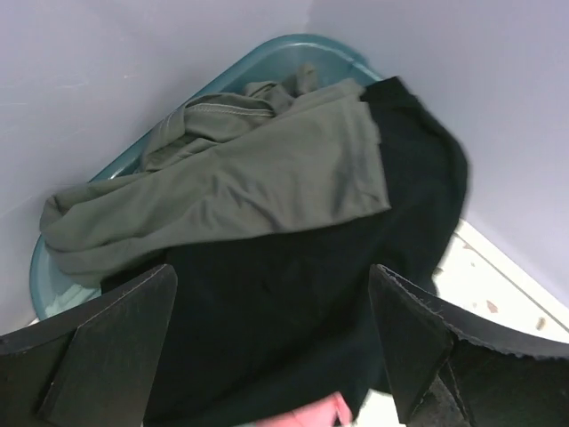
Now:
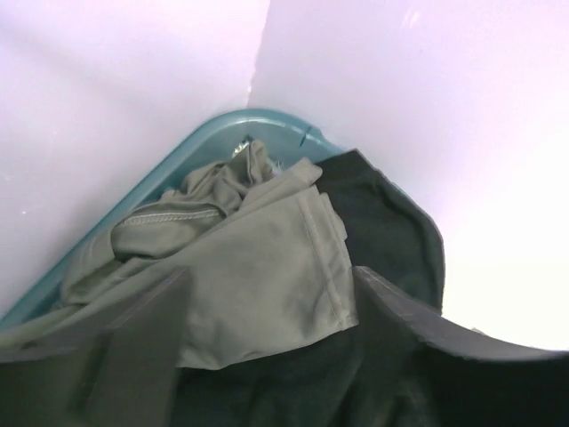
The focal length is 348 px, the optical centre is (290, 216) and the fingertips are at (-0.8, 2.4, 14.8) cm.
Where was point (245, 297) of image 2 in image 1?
[287, 179]
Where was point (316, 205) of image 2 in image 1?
[355, 110]
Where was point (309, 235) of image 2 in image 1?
[347, 134]
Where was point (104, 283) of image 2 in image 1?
[174, 156]
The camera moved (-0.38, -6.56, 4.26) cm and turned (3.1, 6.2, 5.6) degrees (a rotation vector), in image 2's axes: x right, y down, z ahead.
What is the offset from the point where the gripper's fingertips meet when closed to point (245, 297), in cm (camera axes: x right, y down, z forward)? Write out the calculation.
Same point in image 1: (287, 179)
Lens distortion: small
Corrected for the turn = (287, 179) rotated by (-3.1, -6.2, -5.6) degrees = (247, 200)
Disparity in y = 200 - 297 = -97 px
Pixels from centre = 200 - 216 = -16 px
Depth = (focal length · move down - pixels from centre · move ahead) / disparity = (348 · (-6.56) - (-16) · 4.26) / (-97) = (-2282.88 - (-68.16)) / (-97) = -2214.72 / (-97) = 22.8 cm
Right of the camera = (x - centre x) · depth / focal length = (245 - 290) · 22.8 / 348 = -2.9 cm
Down from the camera = (y - centre y) · depth / focal length = (297 - 216) · 22.8 / 348 = 5.3 cm
Offset = (right, down, depth) - fingertips = (-2.9, 5.3, 22.8) - (-0.8, 2.4, 14.8) = (-2.1, 2.9, 8.0) cm
Would the fingertips close on that exact spot? no
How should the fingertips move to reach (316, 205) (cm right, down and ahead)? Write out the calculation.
Same point in image 1: (355, 110)
Lens distortion: small
Corrected for the turn = (355, 110) rotated by (-3.1, -6.2, -5.6) degrees = (307, 128)
Disparity in y = 128 - 205 = -77 px
Pixels from centre = 128 - 216 = -88 px
Depth = (focal length · move down - pixels from centre · move ahead) / disparity = (348 · (-6.56) - (-88) · 4.26) / (-77) = (-2282.88 - (-374.88)) / (-77) = -1908 / (-77) = 24.8 cm
Right of the camera = (x - centre x) · depth / focal length = (316 - 290) · 24.8 / 348 = 1.9 cm
Down from the camera = (y - centre y) · depth / focal length = (205 - 216) · 24.8 / 348 = -0.8 cm
Offset = (right, down, depth) - fingertips = (1.9, -0.8, 24.8) - (-0.8, 2.4, 14.8) = (2.7, -3.2, 10.0) cm
Would the fingertips close on that exact spot? no
